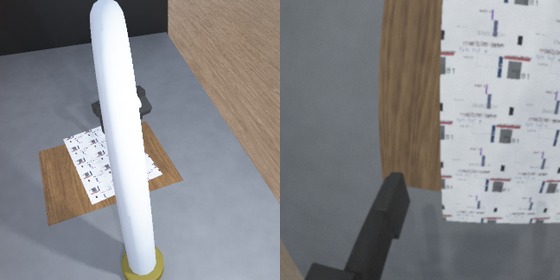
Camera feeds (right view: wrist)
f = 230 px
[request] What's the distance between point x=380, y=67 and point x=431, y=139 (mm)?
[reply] Estimated: 84 millimetres.
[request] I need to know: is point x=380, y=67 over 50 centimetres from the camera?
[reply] no
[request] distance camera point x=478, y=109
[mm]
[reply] Depth: 193 millimetres.
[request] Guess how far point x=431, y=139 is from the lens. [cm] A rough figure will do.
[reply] Roughly 22 centimetres from the viewpoint.
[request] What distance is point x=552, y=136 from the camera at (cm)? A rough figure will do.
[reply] Around 19 centimetres.
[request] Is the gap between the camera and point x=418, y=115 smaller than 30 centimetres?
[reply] yes
